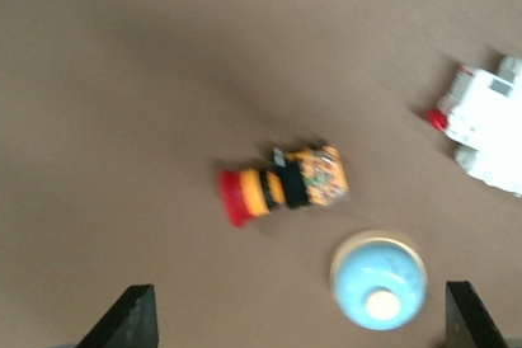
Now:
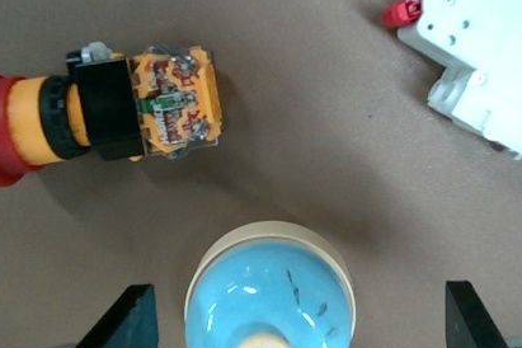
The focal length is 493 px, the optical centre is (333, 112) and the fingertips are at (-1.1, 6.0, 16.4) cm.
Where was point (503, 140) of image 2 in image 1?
[496, 185]
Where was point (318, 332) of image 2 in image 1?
[408, 287]
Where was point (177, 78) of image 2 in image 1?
[324, 167]
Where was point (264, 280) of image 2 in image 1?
[376, 264]
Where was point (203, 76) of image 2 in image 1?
[336, 163]
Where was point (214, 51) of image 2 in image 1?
[334, 142]
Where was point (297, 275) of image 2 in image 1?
[392, 260]
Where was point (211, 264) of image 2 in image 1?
[345, 257]
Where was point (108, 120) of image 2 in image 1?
[293, 191]
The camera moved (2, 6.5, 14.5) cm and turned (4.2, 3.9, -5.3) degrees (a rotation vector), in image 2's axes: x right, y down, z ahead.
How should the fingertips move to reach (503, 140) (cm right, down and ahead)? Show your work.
In image 1: (496, 185)
Lens distortion: small
Corrected for the turn = (496, 185) rotated by (-4.2, -3.9, 5.3) degrees = (453, 234)
Disparity in y = 234 - 140 = 94 px
Pixels from centre = 234 - 112 = 122 px
Depth = (focal length × move down - pixels from centre × move ahead) / disparity = (493 × 6.5 - 122 × 14.5) / 94 = (3204.5 - 1769) / 94 = 1435.5 / 94 = 15.3 cm
Right of the camera = (x - centre x) × depth / focal length = (503 - 333) × 15.3 / 493 = 5.3 cm
Down from the camera = (y - centre y) × depth / focal length = (140 - 112) × 15.3 / 493 = 0.9 cm
Offset = (right, down, depth) - fingertips = (5.3, 0.9, 15.3) - (-1.1, 6.0, 16.4) = (6.4, -5.1, -1.1) cm
If I closed now, would that point be between the fingertips? no
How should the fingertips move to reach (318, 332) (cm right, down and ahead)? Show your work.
In image 1: (408, 287)
Lens distortion: small
Corrected for the turn = (408, 287) rotated by (-4.2, -3.9, 5.3) degrees = (357, 332)
Disparity in x = 357 - 318 = 39 px
Pixels from centre = 357 - 333 = 24 px
Depth = (focal length × move right - pixels from centre × move ahead) / disparity = (493 × 2 - 24 × 14.5) / 39 = (986 - 348) / 39 = 638 / 39 = 16.4 cm
Right of the camera = (x - centre x) × depth / focal length = (318 - 333) × 16.4 / 493 = -0.5 cm
Down from the camera = (y - centre y) × depth / focal length = (332 - 112) × 16.4 / 493 = 7.3 cm
Offset = (right, down, depth) - fingertips = (-0.5, 7.3, 16.4) - (-1.1, 6.0, 16.4) = (0.6, 1.3, 0.0) cm
If I closed now, would that point be between the fingertips? maybe
